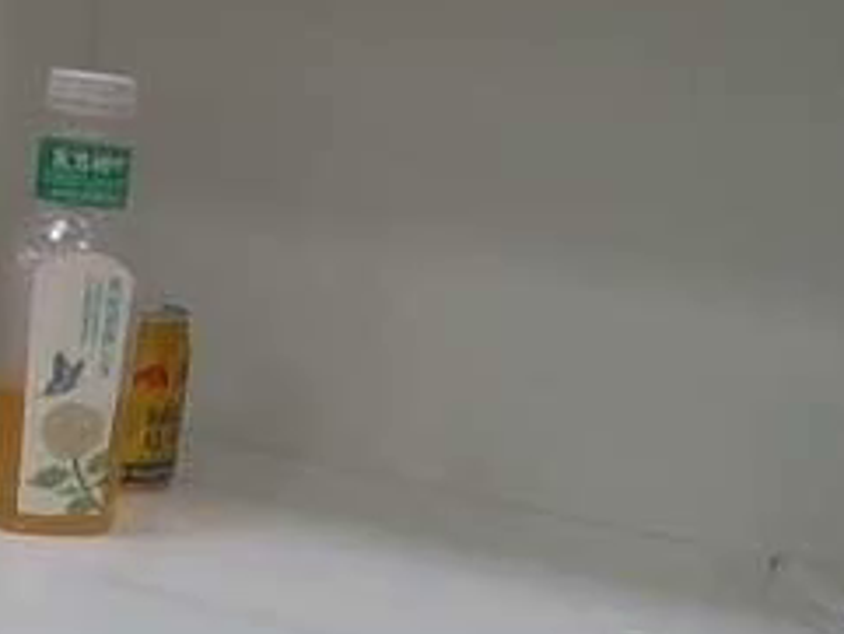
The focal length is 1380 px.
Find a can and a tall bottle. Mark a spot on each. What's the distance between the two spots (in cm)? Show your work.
Can: at (162, 450), depth: about 70.1 cm
Tall bottle: at (68, 302), depth: about 59.1 cm
Difference in the image plane: about 7.8 cm
Depth difference = 70.1 - 59.1 = 11.0 cm
Total distance = sqrt(difference in the image plane^2 + depth difference^2) = sqrt(7.8^2 + 11.0^2) = 13.5 cm
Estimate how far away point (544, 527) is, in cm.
74.0
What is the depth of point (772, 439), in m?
0.726
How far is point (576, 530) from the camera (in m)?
0.740
